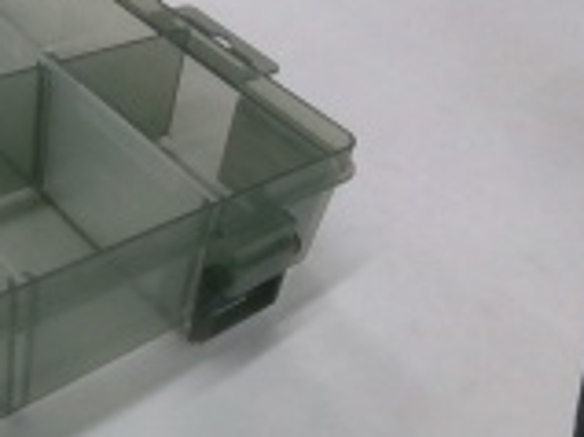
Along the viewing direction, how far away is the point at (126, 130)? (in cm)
Around 18.2cm
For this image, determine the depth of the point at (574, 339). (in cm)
Around 23.5cm
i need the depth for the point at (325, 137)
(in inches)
Around 8.2in
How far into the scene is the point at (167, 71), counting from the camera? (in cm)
Around 23.1cm
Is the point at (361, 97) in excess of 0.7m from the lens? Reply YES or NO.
NO
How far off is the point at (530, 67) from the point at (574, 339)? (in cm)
Around 16.4cm
